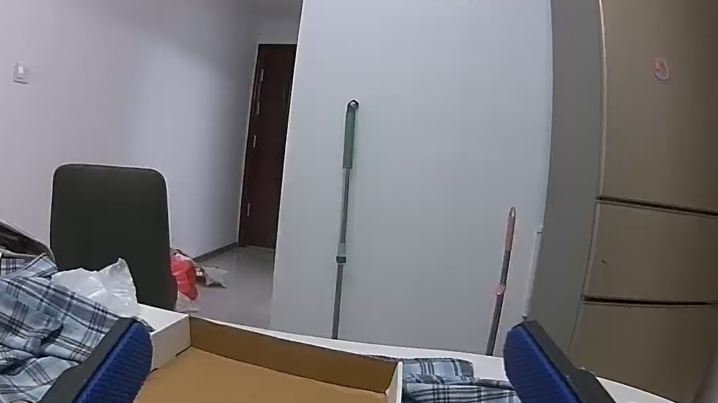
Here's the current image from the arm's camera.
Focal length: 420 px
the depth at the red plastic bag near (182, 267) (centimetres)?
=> Roughly 248.6cm.
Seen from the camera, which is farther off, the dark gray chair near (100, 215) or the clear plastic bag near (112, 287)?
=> The dark gray chair.
